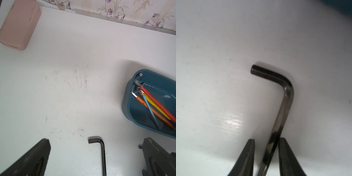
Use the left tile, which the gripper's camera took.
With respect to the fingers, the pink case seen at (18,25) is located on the left.
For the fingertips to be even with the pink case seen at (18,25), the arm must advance 28.4cm.
